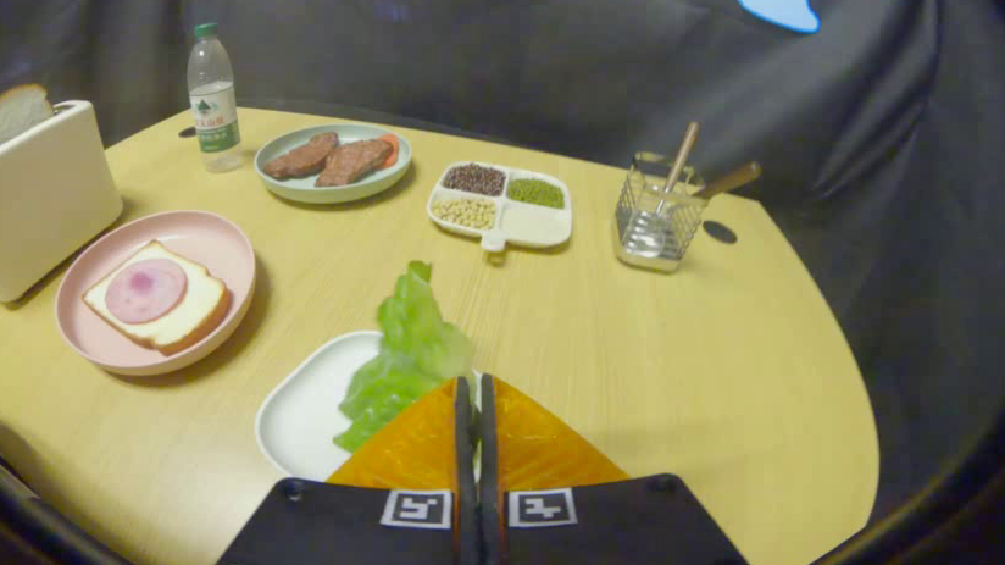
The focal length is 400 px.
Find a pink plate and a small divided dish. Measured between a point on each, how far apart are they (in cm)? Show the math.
Pink plate: at (192, 232), depth: about 34.2 cm
Small divided dish: at (527, 223), depth: about 44.1 cm
Gap across the image: about 35.6 cm
Depth gap = 44.1 - 34.2 = 9.9 cm
Total distance = sqrt(gap across the image^2 + depth gap^2) = sqrt(35.6^2 + 9.9^2) = 37.0 cm
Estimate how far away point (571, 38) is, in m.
0.599
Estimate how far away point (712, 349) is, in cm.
31.1
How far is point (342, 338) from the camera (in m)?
0.284
